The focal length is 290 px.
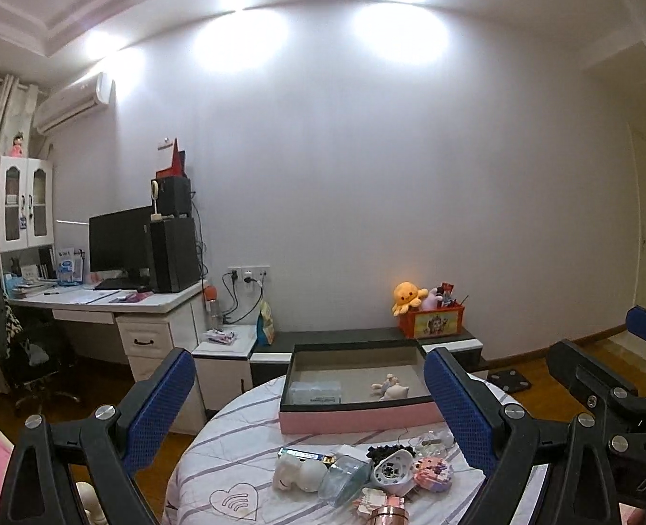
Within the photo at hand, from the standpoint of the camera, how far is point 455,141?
149.8 cm

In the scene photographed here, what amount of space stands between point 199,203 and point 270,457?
4.855 feet

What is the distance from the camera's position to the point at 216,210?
60.63 inches

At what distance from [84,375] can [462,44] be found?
3.617m

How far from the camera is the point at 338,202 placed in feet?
5.051

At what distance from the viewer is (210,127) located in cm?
148.4

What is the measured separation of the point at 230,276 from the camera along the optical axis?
1.576 m

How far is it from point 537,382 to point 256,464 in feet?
6.170

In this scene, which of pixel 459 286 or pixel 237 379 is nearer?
pixel 237 379

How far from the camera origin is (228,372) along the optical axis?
126.3 cm

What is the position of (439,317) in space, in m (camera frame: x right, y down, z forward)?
(0.602, 0.277, 1.404)

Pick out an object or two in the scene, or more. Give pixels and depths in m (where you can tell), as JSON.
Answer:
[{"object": "small pig figurine", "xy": [392, 387], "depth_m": 0.453}, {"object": "pink box", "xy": [357, 418], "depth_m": 0.394}, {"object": "monitor", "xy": [121, 244], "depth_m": 1.406}, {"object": "low cabinet", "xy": [361, 340]}, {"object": "round table", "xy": [238, 520]}, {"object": "black chair", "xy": [4, 335]}]

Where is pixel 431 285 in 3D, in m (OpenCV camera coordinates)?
(0.625, 0.131, 1.601)

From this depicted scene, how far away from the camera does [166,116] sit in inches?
57.88

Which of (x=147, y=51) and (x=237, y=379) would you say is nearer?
(x=237, y=379)

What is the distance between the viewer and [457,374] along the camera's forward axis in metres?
0.090

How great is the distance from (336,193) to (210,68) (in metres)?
1.141

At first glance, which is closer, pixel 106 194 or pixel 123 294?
pixel 123 294
